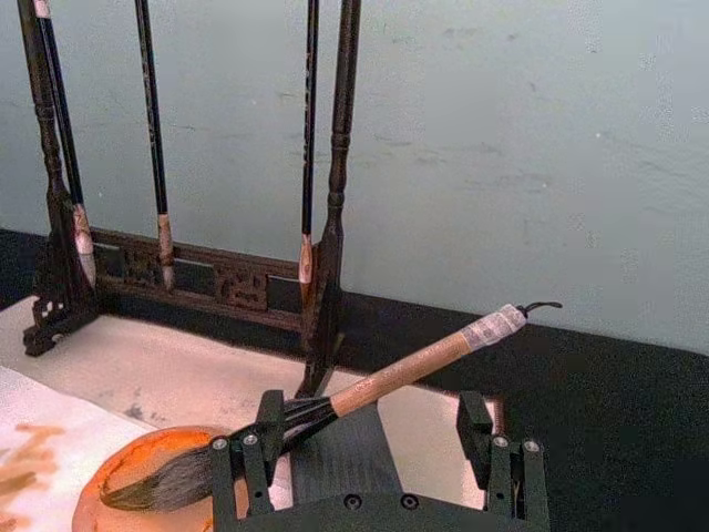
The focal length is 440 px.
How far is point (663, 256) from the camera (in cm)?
43.3
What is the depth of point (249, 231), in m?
0.550
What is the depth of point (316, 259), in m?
0.326
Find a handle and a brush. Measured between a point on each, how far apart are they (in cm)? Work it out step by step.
Handle: at (501, 324), depth ~ 23.2 cm
Brush: at (181, 482), depth ~ 24.7 cm
Offset across the image ~ 20.0 cm
Depth offset = 24.7 - 23.2 = 1.5 cm
Total distance = sqrt(offset across the image**2 + depth offset**2) = sqrt(20.0**2 + 1.5**2) = 20.1 cm
